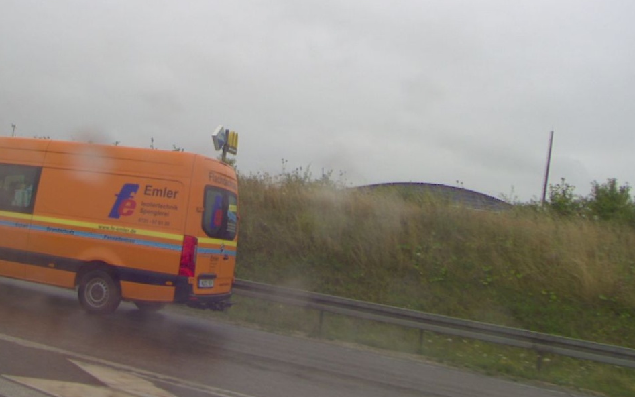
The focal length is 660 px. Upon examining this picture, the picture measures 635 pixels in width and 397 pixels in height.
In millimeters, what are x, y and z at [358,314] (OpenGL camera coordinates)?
(734, -2108, -12720)

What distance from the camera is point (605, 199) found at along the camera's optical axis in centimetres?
2770

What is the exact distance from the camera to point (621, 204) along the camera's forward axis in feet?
91.1

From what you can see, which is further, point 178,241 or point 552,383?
point 552,383

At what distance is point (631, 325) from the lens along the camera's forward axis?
1591 cm

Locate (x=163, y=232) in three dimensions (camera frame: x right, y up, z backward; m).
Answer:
(-2.30, -0.49, -9.62)

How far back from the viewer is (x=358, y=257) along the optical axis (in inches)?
696

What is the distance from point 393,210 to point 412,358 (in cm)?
839

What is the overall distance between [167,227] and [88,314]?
1810 mm

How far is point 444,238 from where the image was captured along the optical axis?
18454mm

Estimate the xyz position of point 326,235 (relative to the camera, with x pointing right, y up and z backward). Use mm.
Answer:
(210, -985, -18175)

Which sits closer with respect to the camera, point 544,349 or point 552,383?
point 552,383

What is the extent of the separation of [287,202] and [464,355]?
8.33 m

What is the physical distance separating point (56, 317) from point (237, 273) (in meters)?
2.84

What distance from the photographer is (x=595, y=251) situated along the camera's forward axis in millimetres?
17725

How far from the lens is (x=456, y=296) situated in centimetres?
1646

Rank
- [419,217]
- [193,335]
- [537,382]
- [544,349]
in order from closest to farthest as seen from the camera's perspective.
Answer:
[193,335] < [537,382] < [544,349] < [419,217]

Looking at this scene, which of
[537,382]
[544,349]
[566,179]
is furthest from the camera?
[566,179]

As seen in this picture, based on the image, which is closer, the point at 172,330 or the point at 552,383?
the point at 172,330

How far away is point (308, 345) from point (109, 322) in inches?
126

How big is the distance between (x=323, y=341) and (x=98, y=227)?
4.41 meters

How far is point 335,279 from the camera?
17.0m

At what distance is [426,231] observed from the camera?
60.9 feet
